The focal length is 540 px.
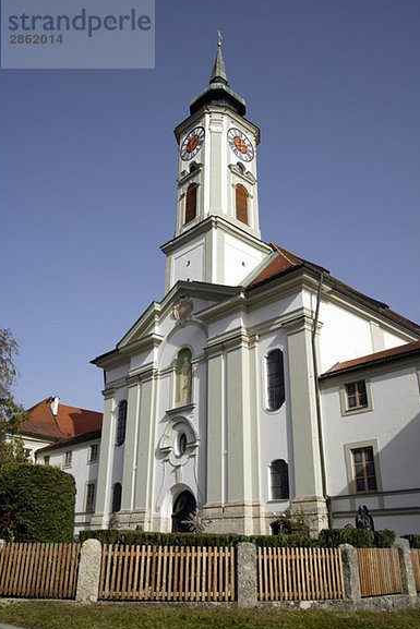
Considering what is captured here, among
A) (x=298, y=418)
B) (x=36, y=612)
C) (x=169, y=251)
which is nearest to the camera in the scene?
(x=36, y=612)

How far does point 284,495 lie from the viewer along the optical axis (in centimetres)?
2119

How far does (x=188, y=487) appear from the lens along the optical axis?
24.9 metres

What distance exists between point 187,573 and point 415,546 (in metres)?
7.36

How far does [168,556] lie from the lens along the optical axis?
39.4ft

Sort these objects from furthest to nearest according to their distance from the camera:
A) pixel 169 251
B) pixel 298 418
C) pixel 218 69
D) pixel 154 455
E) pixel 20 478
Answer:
pixel 218 69
pixel 169 251
pixel 154 455
pixel 298 418
pixel 20 478

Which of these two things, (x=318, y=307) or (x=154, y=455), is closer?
(x=318, y=307)

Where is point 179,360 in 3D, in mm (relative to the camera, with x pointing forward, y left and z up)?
(28102, 1581, -2373)

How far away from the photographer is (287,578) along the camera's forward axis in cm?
1209

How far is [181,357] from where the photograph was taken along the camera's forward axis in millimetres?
28118

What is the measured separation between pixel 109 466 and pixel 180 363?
7.71m

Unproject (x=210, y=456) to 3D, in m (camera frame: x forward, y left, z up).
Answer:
(23.77, 0.00, -6.21)

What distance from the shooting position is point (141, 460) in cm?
2781

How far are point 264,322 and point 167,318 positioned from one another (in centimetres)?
732

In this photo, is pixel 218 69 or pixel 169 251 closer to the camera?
pixel 169 251

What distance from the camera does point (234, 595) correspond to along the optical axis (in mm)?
11667

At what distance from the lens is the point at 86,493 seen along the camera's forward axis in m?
33.4

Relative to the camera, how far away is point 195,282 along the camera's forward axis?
1101 inches

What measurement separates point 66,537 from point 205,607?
8.63 m

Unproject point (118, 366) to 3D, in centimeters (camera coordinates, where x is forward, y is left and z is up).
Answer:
(3314, 560, -320)

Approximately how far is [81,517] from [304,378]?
18.7 meters

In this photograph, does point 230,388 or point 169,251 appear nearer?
point 230,388

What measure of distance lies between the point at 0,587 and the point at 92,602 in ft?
9.13
